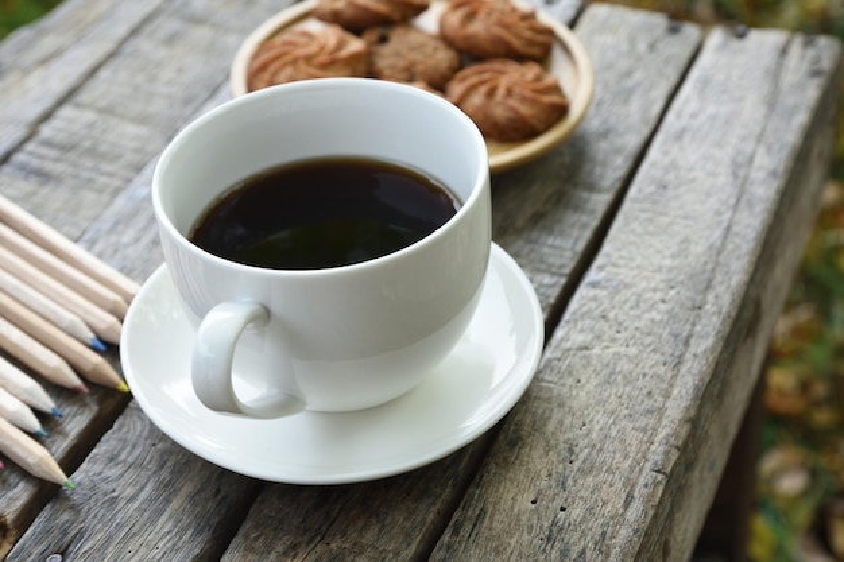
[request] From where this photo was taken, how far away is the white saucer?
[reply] Roughly 0.497 meters.
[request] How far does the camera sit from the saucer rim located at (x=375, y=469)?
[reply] Approximately 0.480 meters.
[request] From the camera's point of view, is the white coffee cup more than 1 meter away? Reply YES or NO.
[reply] NO
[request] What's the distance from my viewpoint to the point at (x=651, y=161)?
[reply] Approximately 0.634 meters.
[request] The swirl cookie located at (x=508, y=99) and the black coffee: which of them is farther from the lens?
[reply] My answer is the swirl cookie.
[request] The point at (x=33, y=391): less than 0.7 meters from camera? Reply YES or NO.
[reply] YES
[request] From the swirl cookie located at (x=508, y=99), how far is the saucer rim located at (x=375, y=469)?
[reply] They're about 0.194 meters apart.
